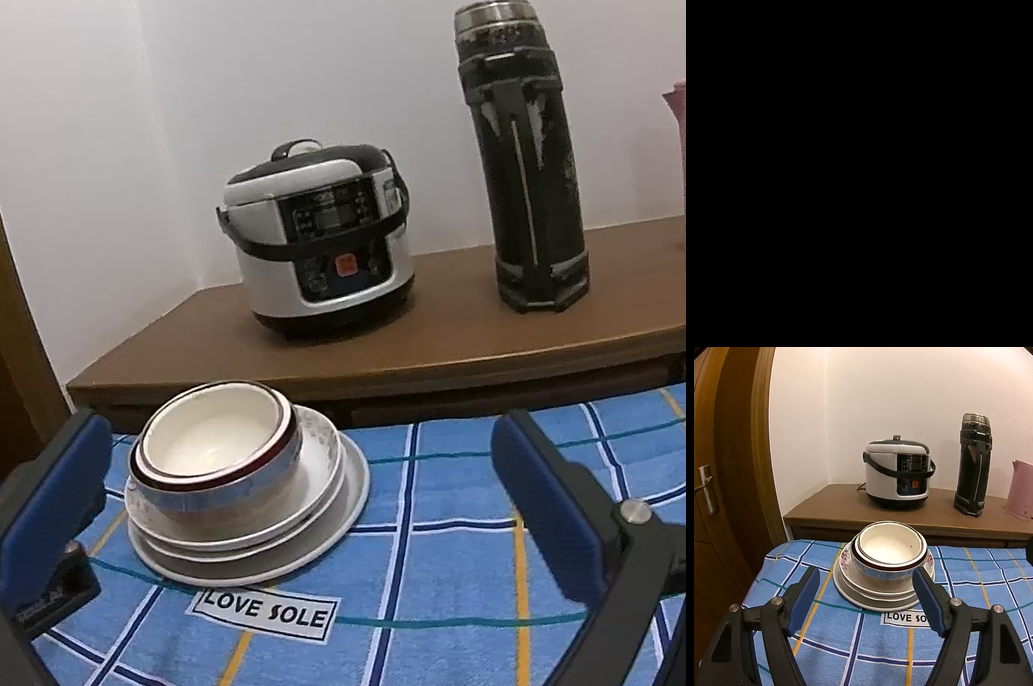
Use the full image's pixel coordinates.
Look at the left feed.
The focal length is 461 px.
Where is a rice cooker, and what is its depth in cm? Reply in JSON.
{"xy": [324, 250], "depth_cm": 47.3}
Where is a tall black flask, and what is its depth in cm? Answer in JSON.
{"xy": [529, 160], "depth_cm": 38.3}
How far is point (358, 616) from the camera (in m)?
0.214
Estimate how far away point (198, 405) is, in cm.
34.4
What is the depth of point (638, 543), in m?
0.053
